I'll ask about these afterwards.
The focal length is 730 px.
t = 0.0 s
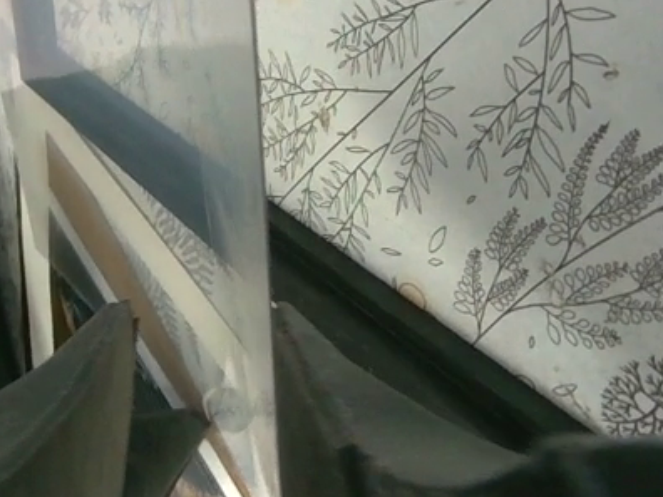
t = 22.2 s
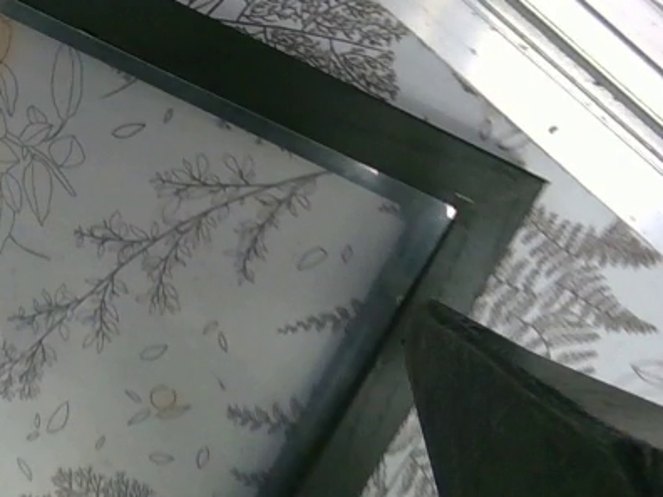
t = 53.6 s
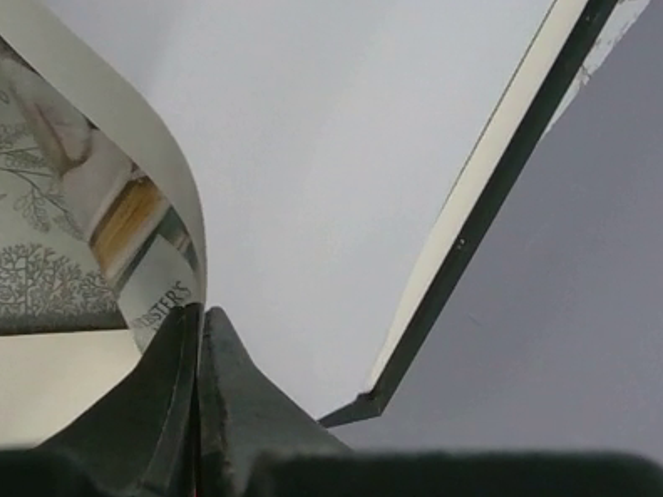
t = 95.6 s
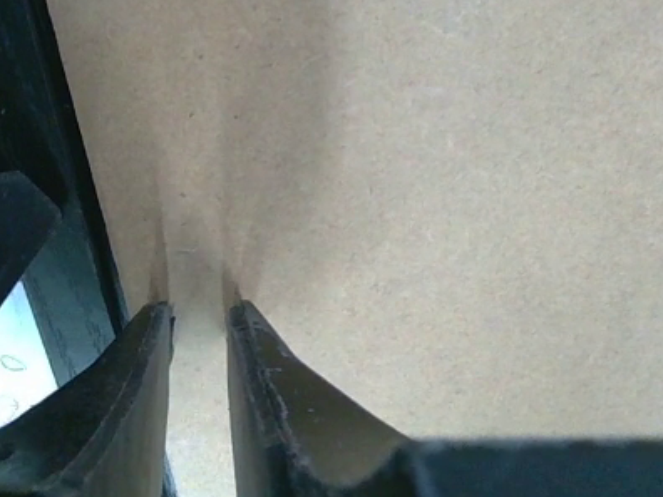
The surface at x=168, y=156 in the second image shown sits one hundred eighty-five millimetres from the camera.
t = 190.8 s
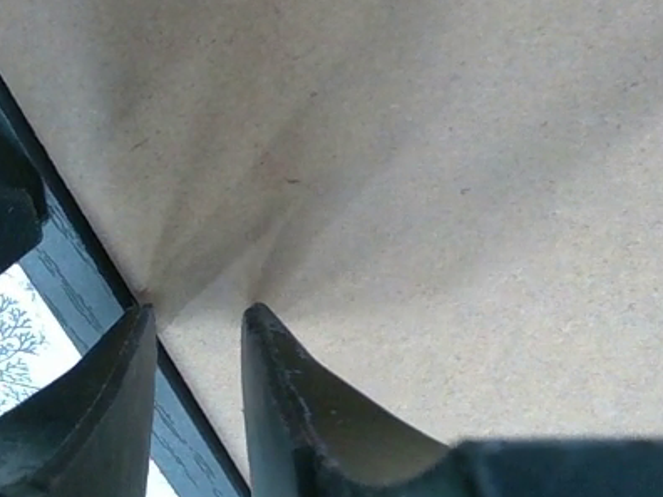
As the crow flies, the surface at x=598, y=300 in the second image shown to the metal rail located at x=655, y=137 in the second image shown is forty-three millimetres.
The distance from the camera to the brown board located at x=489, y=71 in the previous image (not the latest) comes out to one hundred thirty-seven millimetres.
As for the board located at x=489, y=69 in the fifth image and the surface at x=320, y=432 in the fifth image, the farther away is the board located at x=489, y=69 in the fifth image.
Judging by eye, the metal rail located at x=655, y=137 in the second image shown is one hundred ninety-six millimetres from the camera.
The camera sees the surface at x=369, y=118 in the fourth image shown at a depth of one hundred thirty-seven millimetres.
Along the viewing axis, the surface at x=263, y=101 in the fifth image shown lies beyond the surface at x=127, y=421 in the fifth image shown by forty millimetres.
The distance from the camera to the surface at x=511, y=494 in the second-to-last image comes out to thirty-four millimetres.
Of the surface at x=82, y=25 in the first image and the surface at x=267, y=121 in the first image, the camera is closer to the surface at x=267, y=121 in the first image.
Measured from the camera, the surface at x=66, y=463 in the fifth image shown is sixty-seven millimetres away.
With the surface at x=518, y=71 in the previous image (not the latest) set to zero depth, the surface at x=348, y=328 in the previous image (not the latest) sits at twenty-one millimetres.
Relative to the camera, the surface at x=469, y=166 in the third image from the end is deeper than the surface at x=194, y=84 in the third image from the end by one hundred forty-seven millimetres.
